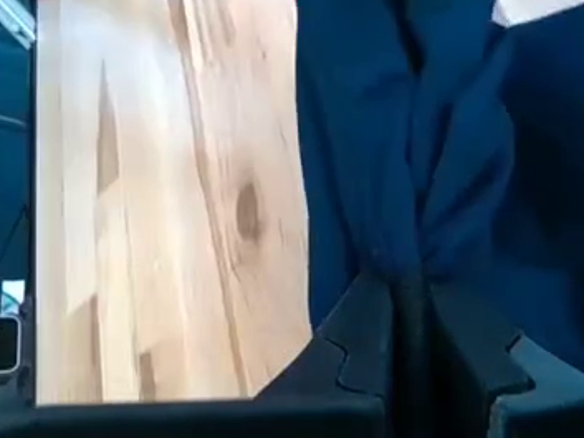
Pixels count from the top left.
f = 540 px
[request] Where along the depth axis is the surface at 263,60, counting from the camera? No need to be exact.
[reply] 290 millimeters
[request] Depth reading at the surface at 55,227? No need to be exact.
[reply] 449 millimeters
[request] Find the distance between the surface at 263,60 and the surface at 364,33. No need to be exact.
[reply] 173 millimeters
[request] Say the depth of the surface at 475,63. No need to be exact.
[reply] 125 millimeters
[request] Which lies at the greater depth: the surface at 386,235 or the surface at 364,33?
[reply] the surface at 364,33
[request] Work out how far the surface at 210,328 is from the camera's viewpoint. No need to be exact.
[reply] 281 millimeters
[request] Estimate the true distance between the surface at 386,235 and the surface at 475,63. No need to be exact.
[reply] 53 millimeters
